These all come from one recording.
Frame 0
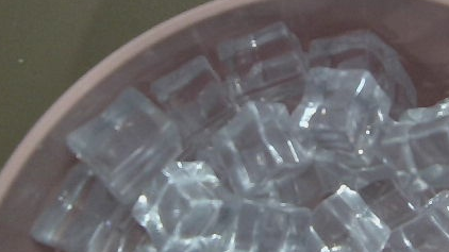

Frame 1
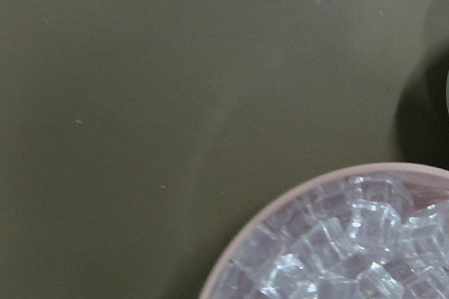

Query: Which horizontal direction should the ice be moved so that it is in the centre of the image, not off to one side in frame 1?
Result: left
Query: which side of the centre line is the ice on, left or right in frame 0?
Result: left
